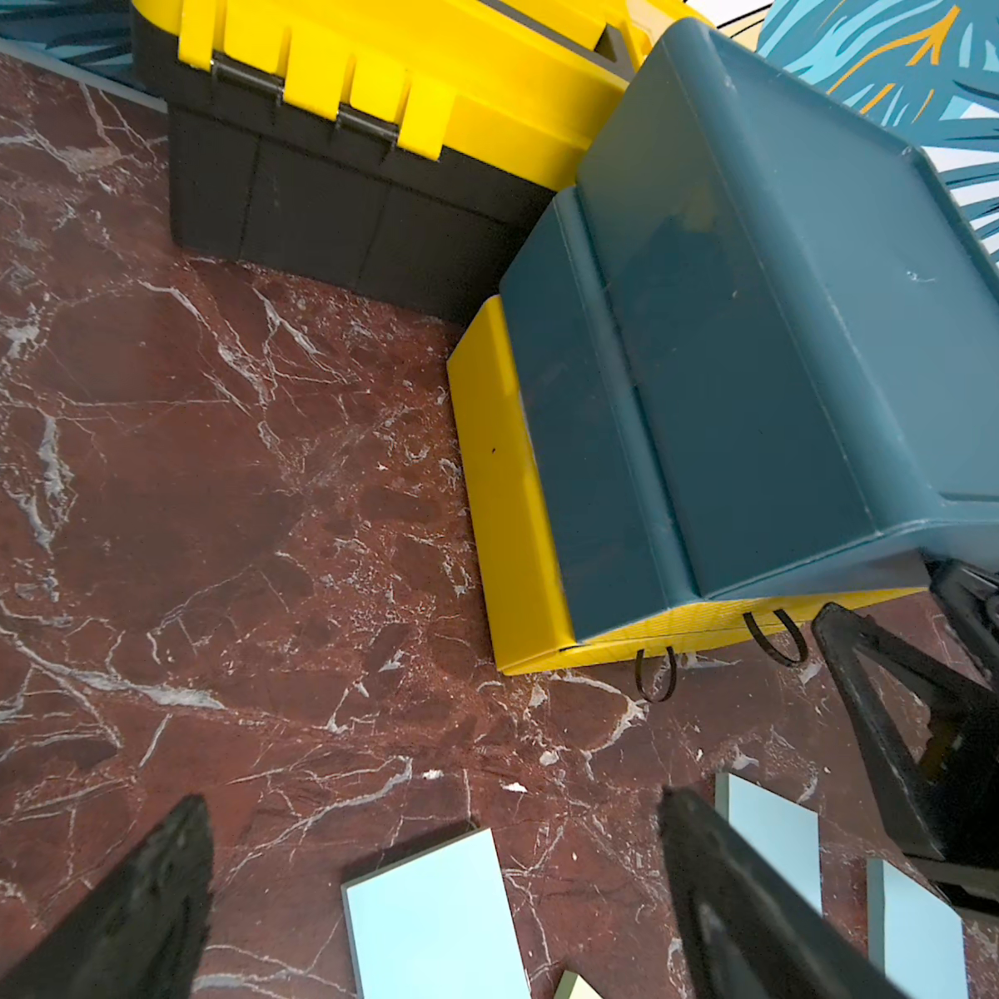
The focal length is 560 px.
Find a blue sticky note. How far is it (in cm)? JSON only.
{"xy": [430, 910], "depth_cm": 26.1}
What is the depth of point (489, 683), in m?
0.326
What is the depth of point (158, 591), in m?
0.273
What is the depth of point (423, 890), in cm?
26.2
